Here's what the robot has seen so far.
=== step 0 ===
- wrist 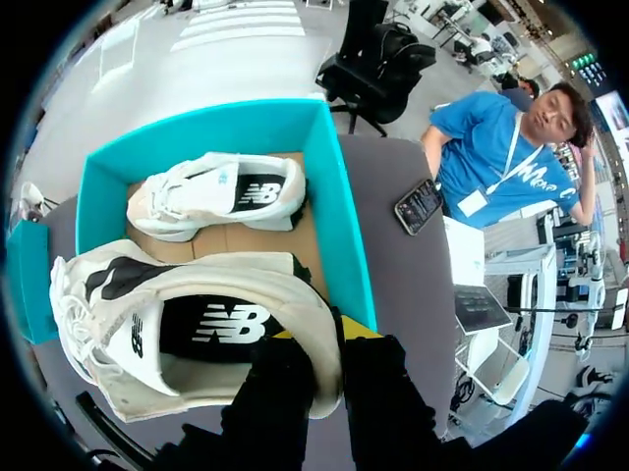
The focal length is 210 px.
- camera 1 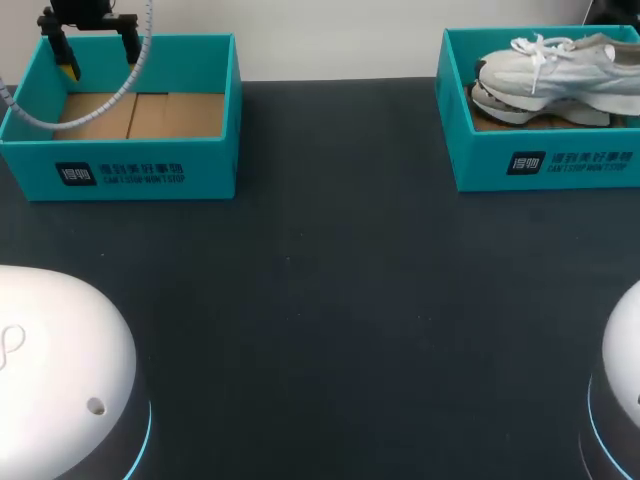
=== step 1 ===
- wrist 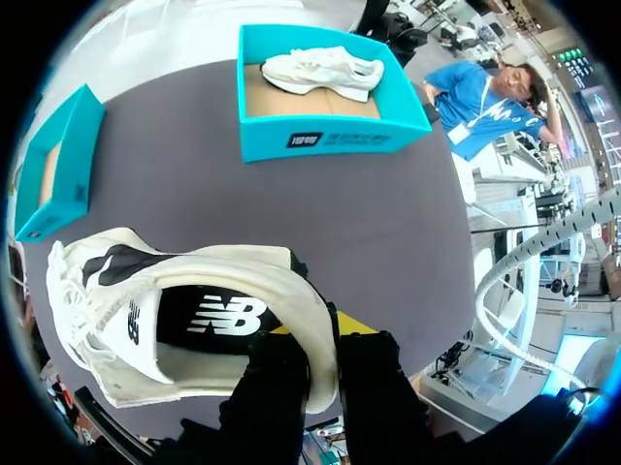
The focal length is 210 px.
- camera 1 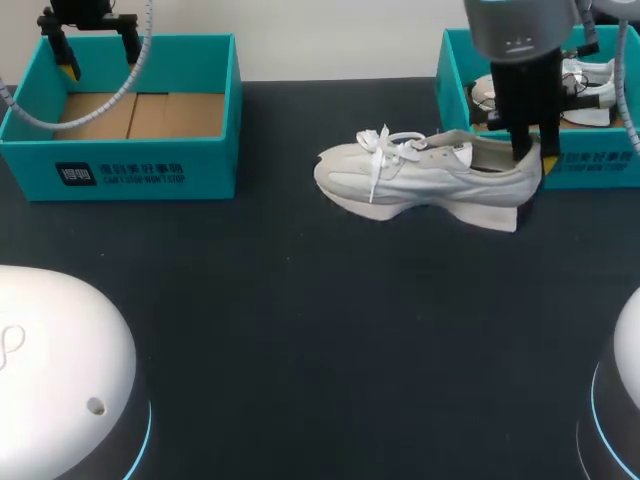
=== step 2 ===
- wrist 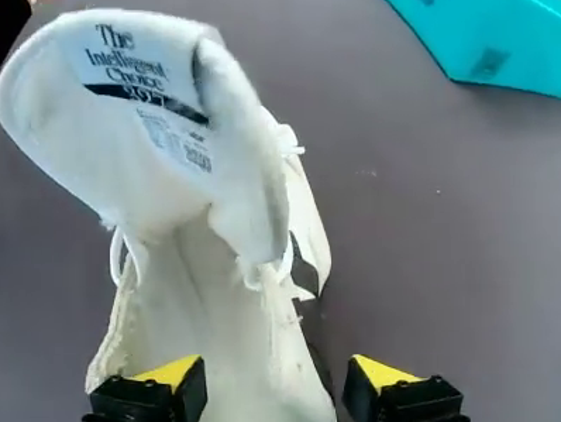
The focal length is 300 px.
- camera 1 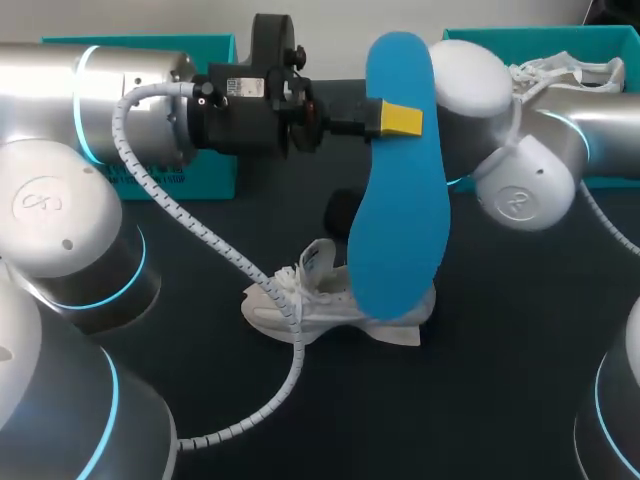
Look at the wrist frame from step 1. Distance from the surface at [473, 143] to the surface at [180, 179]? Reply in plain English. roughly 118.3 centimetres
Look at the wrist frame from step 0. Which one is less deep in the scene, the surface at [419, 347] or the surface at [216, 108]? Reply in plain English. Closer: the surface at [216, 108]
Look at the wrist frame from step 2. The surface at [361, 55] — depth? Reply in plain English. The depth is 27.1 centimetres.
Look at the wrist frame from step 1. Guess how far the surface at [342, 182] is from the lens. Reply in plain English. That's 42.1 centimetres.
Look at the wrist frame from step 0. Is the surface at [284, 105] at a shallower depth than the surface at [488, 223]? Yes.
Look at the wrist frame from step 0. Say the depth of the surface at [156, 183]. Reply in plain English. 19.2 centimetres, roughly.
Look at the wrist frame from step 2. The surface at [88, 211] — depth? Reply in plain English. Depth: 20.7 centimetres.
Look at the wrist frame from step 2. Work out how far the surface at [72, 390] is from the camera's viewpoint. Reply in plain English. 15.5 centimetres, roughly.
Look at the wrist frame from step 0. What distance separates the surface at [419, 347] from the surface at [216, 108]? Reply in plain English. roughly 56.2 centimetres
